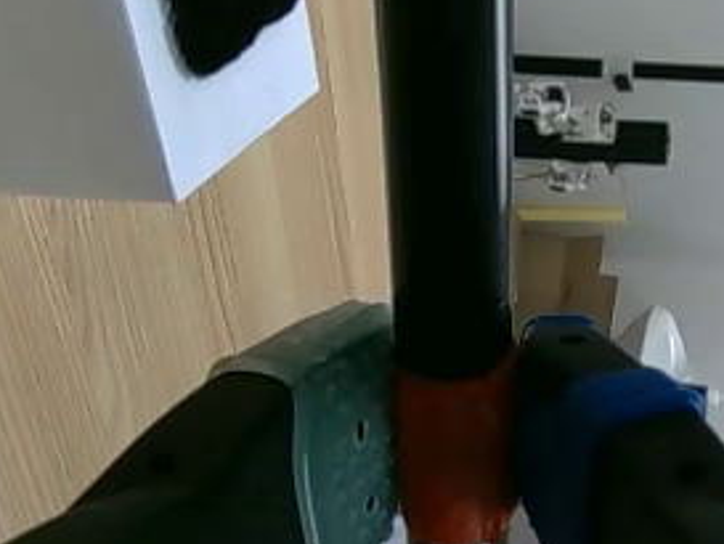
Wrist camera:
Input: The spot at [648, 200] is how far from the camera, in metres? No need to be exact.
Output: 2.22 metres or so.
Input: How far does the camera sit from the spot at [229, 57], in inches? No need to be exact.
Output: About 14 inches from the camera.
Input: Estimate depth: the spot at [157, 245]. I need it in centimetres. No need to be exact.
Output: Around 46 centimetres.
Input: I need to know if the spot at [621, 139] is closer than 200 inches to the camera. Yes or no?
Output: Yes.
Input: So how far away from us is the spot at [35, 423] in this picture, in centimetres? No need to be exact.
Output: About 40 centimetres from the camera.
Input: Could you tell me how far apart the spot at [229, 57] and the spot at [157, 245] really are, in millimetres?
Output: Roughly 136 millimetres in a straight line.
